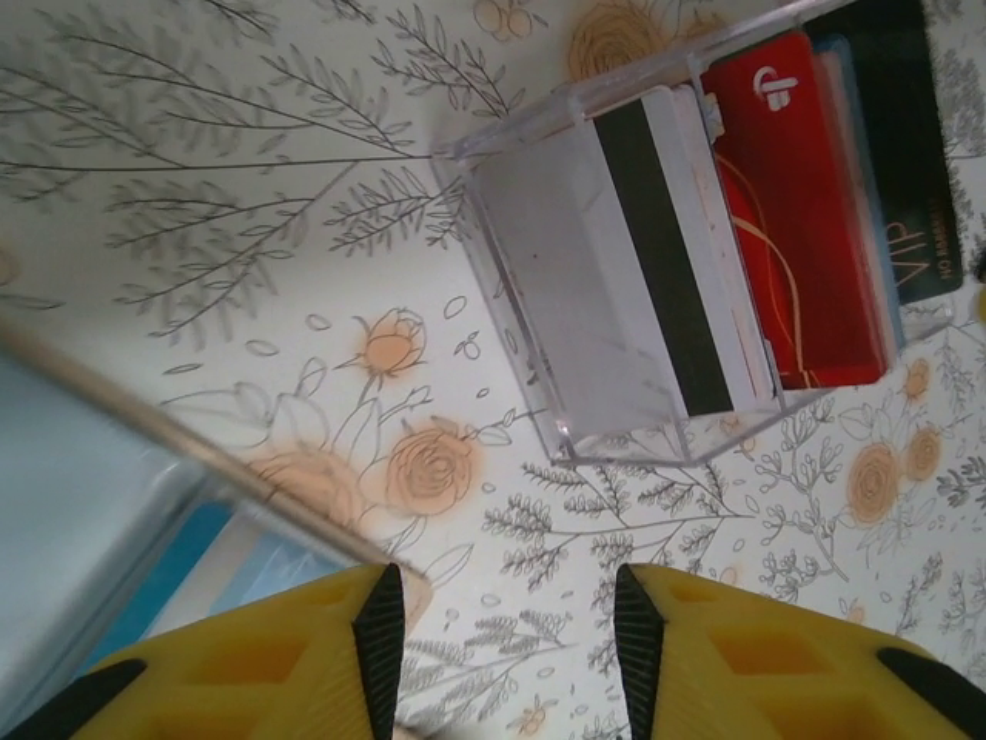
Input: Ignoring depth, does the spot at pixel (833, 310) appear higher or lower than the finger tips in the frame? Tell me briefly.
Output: In the frame, the spot at pixel (833, 310) appears higher than the finger tips.
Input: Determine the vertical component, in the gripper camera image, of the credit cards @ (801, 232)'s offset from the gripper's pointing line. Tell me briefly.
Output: 3.8 centimeters up relative to the gripper axis.
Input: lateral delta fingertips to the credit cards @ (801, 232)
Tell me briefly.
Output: Something like 7.5 centimeters to the right.
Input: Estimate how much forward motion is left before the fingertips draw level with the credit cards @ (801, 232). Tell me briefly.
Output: 8.2 centimeters along the approach axis.
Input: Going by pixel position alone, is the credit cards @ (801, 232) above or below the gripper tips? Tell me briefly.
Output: The credit cards @ (801, 232) appears above the gripper tips in the shot.
